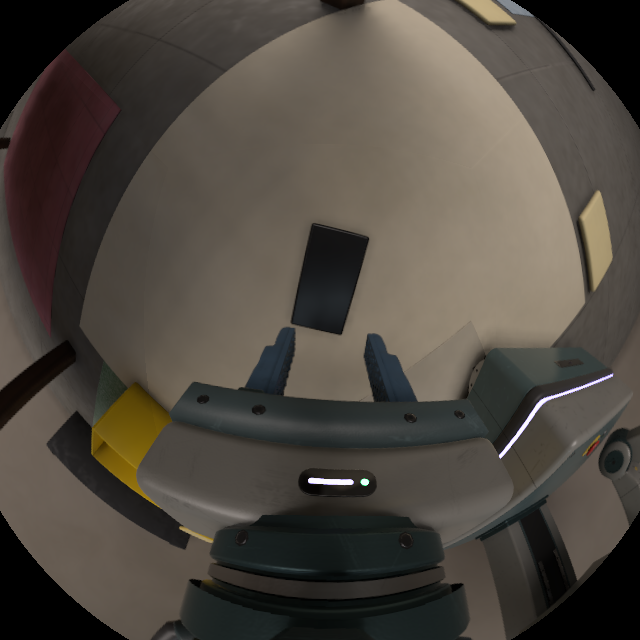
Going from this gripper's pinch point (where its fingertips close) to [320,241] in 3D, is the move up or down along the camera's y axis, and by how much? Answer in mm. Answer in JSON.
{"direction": "up", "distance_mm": 120}

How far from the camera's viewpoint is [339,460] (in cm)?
5.1

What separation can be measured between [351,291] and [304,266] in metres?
0.073

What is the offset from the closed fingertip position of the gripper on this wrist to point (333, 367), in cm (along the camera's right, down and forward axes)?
(1.5, 6.2, 20.3)

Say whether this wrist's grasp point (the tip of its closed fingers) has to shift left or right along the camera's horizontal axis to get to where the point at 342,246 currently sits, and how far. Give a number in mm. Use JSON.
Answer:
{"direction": "right", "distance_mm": 22}

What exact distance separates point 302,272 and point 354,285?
0.074 metres

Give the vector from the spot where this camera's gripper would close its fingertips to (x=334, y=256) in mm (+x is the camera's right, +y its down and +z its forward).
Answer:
(12, -101, 128)

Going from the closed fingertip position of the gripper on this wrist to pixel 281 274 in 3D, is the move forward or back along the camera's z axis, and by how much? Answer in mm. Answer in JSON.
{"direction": "forward", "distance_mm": 147}

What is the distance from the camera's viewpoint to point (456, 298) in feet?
1.023

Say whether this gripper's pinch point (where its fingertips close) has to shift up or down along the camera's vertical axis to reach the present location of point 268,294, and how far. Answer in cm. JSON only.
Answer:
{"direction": "up", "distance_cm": 5.4}

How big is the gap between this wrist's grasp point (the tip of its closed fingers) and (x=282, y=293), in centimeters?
17.8

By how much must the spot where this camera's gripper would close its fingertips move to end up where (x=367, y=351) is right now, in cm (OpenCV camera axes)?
(2.5, 0.5, -1.3)

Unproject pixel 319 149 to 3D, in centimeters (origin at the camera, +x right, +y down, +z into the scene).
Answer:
(-0.1, -22.9, 24.1)

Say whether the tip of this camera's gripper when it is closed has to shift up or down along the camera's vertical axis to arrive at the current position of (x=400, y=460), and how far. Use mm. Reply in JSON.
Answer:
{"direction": "down", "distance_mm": 22}

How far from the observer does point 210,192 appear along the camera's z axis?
26.5cm

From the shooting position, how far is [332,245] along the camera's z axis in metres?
0.285

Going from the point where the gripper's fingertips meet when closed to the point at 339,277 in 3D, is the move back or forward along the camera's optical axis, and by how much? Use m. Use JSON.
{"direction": "forward", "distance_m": 0.138}

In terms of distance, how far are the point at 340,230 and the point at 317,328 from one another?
14.4 centimetres

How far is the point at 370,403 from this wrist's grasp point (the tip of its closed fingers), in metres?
0.091

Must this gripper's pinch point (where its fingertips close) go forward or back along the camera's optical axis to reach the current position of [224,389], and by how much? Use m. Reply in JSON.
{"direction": "back", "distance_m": 0.089}
